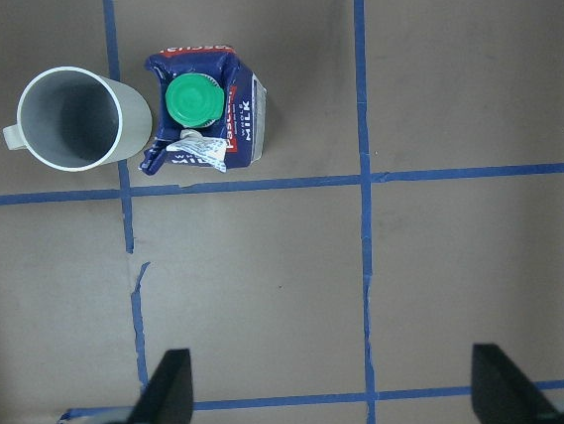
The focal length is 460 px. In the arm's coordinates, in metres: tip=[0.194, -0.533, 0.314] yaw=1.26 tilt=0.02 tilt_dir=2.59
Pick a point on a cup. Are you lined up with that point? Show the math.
Cup: at (81, 120)
Where the gripper would land: (305, 224)
Error right in the image ≈ -0.221 m
Error up in the image ≈ 0.110 m
Image right, in the arm's axes = (cos(yaw), sin(yaw)) = (cos(1.26), sin(1.26)) = (0.306, 0.952)
Image up, in the arm's axes = (-sin(yaw), cos(yaw)) = (-0.952, 0.306)
Move = error right · image right + error up · image up = -0.221 · (0.306, 0.952) + 0.110 · (-0.952, 0.306) = (-0.172, -0.177) m
Target = tip + move = (0.194, -0.533) + (-0.172, -0.177) = (0.022, -0.710) m
Distance to move = √((-0.172)² + (-0.177)²) = 0.247 m
Lined up (within 0.02 m)? 0.247 ≥ 0.02, so no
